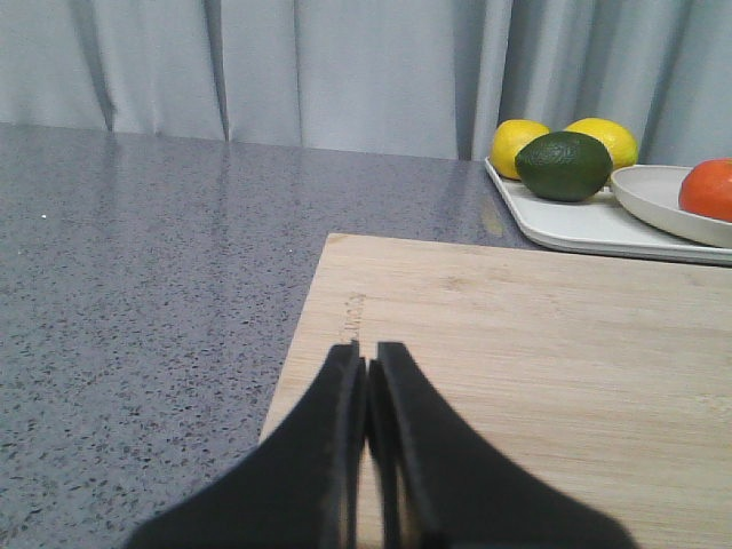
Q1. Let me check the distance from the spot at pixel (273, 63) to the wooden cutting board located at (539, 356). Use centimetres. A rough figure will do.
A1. 50 cm

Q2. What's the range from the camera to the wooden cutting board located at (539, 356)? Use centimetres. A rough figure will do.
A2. 26 cm

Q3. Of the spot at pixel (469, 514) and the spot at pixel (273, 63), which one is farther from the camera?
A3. the spot at pixel (273, 63)

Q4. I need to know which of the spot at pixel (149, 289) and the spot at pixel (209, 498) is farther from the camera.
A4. the spot at pixel (149, 289)

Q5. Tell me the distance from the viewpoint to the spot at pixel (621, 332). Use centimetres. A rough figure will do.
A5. 29 cm

